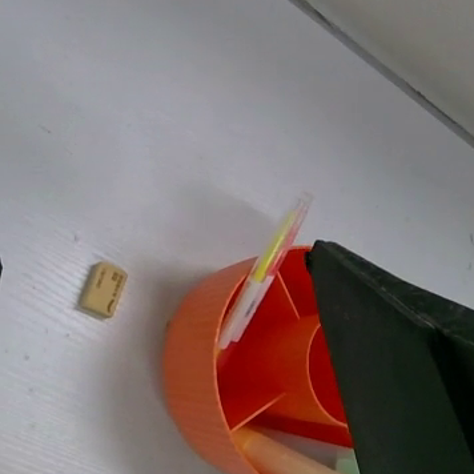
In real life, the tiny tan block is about 35 mm long.
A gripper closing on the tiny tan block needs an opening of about 23 mm.
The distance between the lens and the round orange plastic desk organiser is 297 mm.
